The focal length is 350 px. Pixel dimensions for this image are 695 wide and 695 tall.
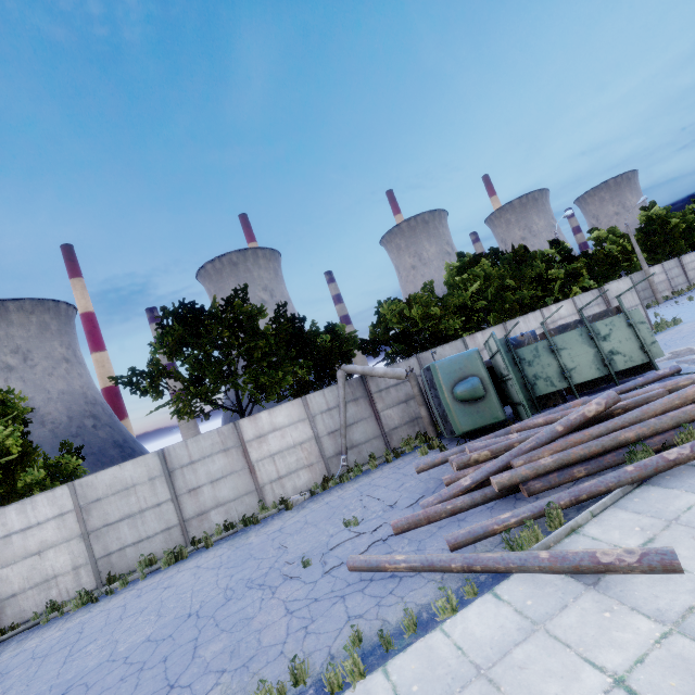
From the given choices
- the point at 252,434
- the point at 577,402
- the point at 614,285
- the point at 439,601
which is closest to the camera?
the point at 439,601

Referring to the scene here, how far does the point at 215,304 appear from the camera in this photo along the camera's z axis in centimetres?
1612

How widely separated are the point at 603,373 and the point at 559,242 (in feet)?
48.3

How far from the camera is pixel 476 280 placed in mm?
21078

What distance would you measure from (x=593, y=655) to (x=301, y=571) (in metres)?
5.95

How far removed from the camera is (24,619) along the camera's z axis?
1121 cm

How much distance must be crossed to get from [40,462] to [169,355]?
7059mm

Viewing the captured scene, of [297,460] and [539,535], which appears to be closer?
[539,535]

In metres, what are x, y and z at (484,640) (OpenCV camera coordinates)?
(1.86, 3.97, 4.71)

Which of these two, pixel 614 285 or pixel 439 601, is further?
pixel 614 285

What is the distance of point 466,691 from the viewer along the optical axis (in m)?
4.14

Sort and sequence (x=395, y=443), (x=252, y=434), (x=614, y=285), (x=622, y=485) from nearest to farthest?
(x=622, y=485)
(x=252, y=434)
(x=395, y=443)
(x=614, y=285)

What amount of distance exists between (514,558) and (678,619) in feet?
6.48

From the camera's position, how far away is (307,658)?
521 cm

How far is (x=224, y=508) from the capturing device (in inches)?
530

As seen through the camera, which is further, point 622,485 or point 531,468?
point 531,468

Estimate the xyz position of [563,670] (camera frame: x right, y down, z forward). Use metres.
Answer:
(2.47, 3.70, 3.98)

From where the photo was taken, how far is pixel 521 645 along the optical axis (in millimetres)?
4453

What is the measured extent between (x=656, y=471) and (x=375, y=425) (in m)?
10.3

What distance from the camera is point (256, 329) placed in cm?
1608

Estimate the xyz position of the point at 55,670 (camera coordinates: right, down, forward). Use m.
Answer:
(-6.53, 7.24, 7.79)

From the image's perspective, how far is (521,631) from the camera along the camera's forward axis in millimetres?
4648

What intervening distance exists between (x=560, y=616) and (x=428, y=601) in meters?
2.00
